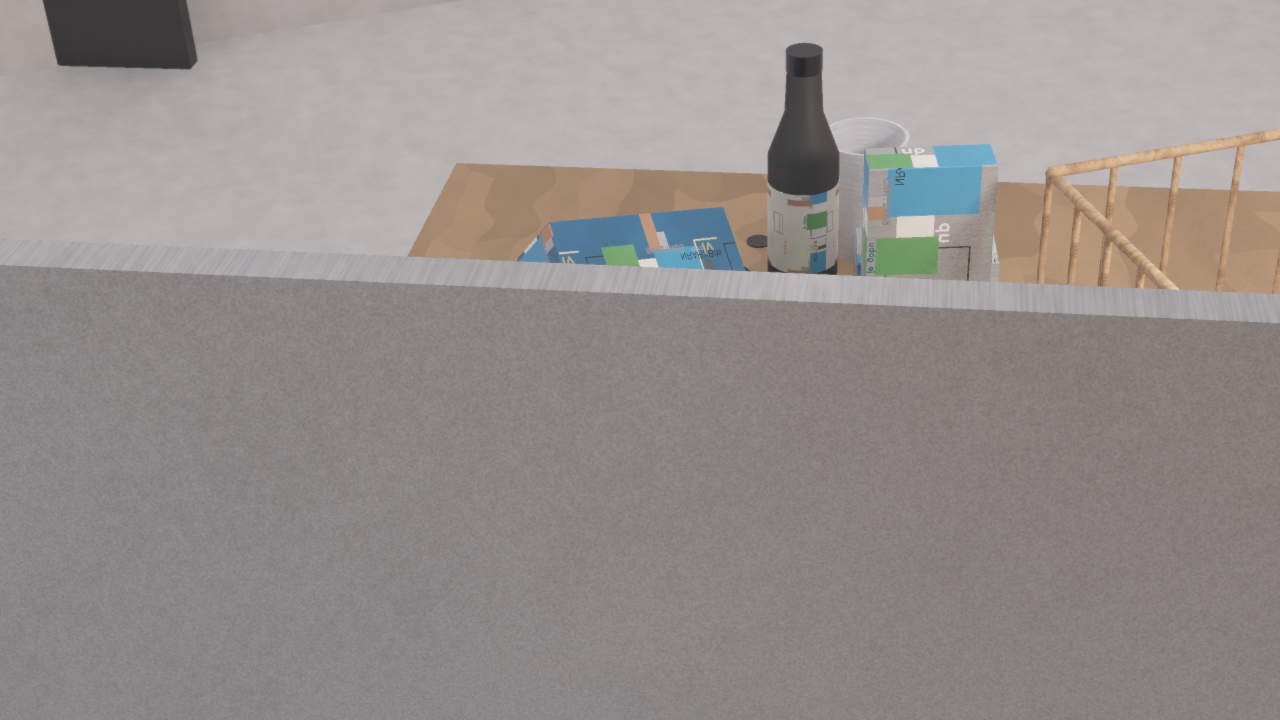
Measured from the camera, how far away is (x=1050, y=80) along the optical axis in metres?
4.075

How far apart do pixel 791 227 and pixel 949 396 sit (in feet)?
2.783

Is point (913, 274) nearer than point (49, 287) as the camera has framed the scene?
No

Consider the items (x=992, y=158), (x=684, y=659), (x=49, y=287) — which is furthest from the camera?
(x=992, y=158)

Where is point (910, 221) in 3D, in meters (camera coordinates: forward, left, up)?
(1.384, -0.207, 0.106)

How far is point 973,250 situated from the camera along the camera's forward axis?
1.398 m

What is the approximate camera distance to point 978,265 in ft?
4.611

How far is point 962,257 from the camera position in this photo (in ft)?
4.598

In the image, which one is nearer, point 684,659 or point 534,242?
point 684,659

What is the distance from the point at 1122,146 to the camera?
3.787 metres

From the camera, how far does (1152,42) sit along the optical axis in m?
4.228

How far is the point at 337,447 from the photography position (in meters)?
0.731

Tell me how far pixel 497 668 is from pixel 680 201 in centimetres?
100.0

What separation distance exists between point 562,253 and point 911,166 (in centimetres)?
27.2

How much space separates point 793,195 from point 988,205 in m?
0.182

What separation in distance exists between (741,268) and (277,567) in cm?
73.1

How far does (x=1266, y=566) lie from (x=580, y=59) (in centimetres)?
369.7

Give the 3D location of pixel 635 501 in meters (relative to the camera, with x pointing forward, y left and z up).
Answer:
(0.722, 0.002, -0.056)

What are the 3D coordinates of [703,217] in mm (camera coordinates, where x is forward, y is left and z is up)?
(1448, -51, 114)

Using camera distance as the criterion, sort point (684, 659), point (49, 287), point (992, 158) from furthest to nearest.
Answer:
1. point (992, 158)
2. point (684, 659)
3. point (49, 287)

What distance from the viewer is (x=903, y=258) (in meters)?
1.402

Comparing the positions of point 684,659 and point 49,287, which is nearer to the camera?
point 49,287

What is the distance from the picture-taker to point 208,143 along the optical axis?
3.983 m
